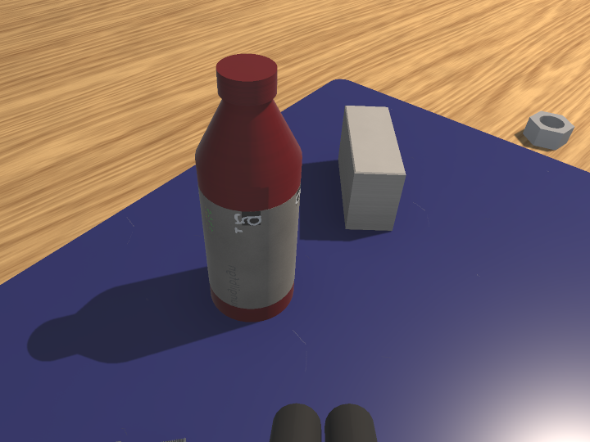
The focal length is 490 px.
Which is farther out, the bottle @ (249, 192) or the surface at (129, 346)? The surface at (129, 346) is more distant.
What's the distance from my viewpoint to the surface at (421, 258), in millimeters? Somewhere near 384 millimeters.
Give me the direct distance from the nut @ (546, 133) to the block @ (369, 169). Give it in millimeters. Straight line: 244 millimeters.
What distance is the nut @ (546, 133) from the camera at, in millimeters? I'd say 499 millimeters.
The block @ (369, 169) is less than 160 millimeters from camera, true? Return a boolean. False
